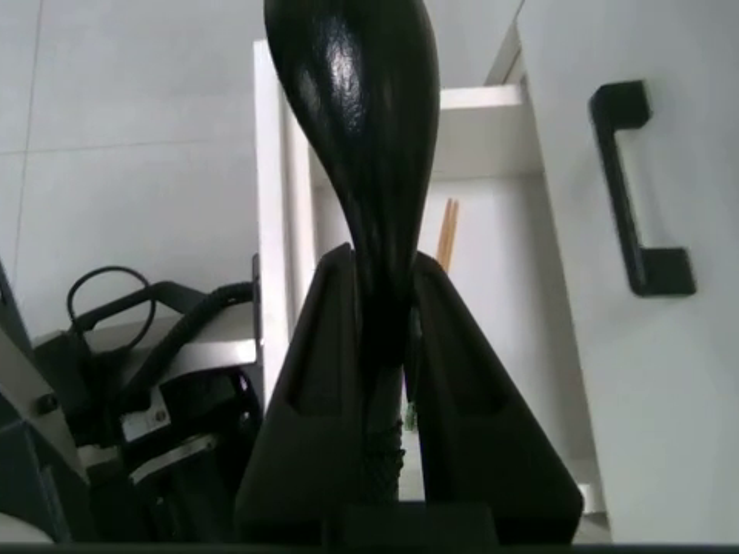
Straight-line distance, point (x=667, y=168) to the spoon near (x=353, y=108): 0.186 meters.
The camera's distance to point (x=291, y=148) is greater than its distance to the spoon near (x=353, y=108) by 0.304 meters.
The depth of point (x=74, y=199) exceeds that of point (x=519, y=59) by 0.538 meters.
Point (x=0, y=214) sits 0.928 meters from the camera.
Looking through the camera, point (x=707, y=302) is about 0.203 meters away.
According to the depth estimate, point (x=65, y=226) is 0.919 meters from the camera.
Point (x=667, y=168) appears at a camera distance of 0.220 meters.
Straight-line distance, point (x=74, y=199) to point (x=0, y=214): 0.150 meters.
